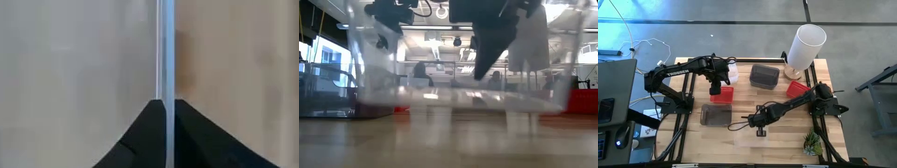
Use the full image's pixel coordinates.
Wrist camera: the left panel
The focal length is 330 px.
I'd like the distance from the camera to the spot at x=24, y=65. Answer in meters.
Around 0.176 meters.

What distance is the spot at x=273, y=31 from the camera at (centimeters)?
Approximately 18.2 centimeters.

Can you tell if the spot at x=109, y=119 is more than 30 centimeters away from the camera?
nope

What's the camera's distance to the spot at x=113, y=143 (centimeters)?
Approximately 18.4 centimeters.

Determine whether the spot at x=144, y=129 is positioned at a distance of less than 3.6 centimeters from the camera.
nope

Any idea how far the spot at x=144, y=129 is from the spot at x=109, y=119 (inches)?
approx 4.0 inches

